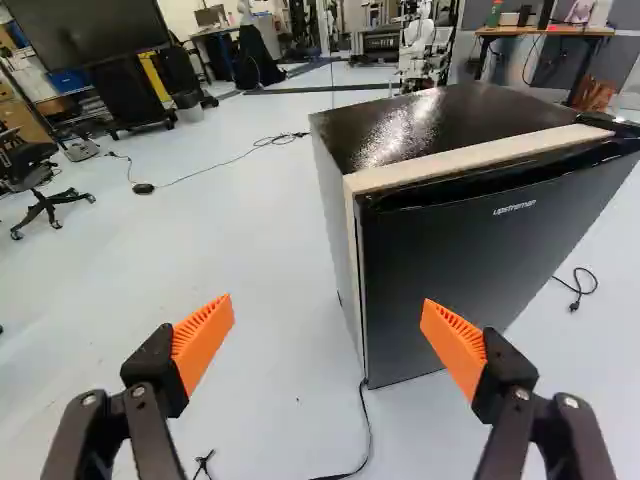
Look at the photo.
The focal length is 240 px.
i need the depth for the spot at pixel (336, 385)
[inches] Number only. 34.0
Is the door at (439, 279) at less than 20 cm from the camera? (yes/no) no
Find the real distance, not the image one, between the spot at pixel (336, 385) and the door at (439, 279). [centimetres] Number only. 63.2
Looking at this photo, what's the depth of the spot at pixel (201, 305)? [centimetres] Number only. 119.4
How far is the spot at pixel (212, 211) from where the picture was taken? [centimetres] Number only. 180.7
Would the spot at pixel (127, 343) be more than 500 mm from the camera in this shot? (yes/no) yes
